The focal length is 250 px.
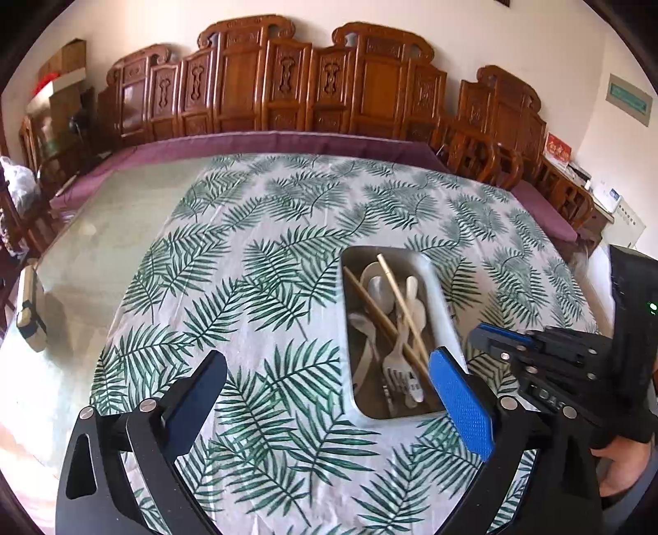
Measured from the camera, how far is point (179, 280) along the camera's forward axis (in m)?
0.321

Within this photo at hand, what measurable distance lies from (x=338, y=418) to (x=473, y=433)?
0.188 m

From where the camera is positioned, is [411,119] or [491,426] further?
[411,119]

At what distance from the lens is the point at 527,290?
1.238 ft

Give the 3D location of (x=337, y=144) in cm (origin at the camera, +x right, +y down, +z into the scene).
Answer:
(4.0, -58.9, 98.6)

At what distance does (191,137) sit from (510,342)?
145.2cm

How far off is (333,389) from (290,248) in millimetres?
218

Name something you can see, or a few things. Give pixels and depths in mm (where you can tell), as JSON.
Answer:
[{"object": "metal tray", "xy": [440, 305], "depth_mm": 279}, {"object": "leaf-print cloth", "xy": [263, 264], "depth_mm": 355}, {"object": "large glass-topped table", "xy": [107, 231]}, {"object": "white fork", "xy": [393, 364], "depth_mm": 249}]

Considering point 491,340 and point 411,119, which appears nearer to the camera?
point 491,340

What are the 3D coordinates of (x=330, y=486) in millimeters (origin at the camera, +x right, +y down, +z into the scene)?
(2, 196, 182)

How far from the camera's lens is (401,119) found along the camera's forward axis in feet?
3.486

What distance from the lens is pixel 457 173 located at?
0.932m

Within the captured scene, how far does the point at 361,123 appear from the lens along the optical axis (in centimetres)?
108.5

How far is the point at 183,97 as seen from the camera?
0.923 metres

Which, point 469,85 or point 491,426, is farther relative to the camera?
point 469,85

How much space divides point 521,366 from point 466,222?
0.457 metres

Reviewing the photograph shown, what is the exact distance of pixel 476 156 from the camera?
78.7 cm

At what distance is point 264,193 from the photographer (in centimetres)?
47.7
